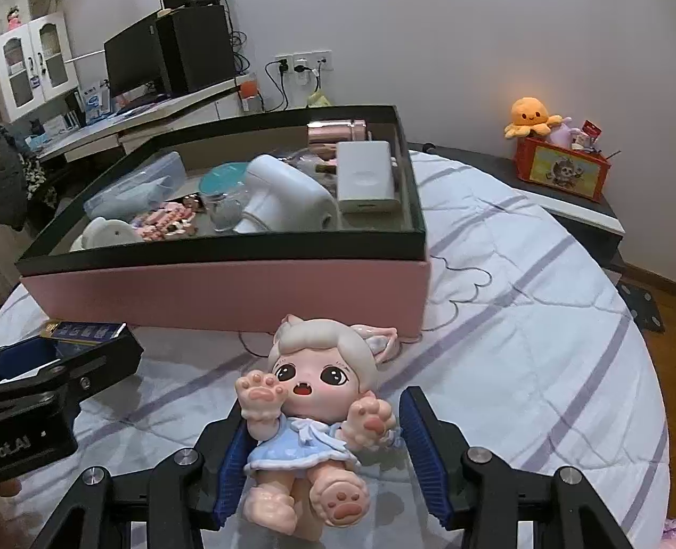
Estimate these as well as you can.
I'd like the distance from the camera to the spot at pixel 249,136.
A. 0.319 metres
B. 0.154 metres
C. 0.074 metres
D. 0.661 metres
A.
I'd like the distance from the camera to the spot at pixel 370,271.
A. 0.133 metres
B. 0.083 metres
A.
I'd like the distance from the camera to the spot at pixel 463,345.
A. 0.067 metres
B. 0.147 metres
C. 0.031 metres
B.
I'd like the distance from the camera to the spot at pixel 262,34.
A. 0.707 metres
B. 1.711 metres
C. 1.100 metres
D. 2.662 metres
C.
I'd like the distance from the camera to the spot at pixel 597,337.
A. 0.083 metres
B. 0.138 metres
B.
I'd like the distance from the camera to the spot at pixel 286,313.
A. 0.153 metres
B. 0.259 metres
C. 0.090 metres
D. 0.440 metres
A.
